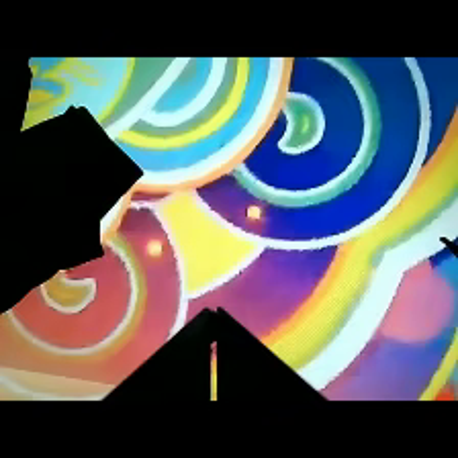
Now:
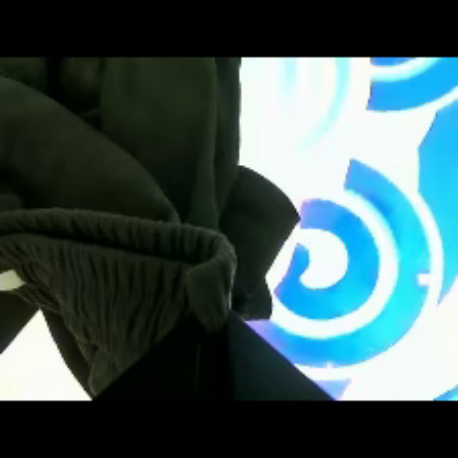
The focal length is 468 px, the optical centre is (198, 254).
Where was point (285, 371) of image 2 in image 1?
on the gripper
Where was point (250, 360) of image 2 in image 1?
on the gripper
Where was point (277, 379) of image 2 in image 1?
on the gripper
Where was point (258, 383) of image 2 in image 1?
on the gripper
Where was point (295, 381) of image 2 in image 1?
on the gripper
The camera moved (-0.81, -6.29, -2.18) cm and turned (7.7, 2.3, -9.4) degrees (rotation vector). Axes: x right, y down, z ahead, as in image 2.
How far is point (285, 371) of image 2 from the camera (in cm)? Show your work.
Match in image 1: it moves with the camera, so can't triangulate
Depth by eye: about 11.9 cm
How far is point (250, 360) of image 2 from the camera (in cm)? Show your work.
Match in image 1: it moves with the camera, so can't triangulate
Depth by eye: about 12.1 cm
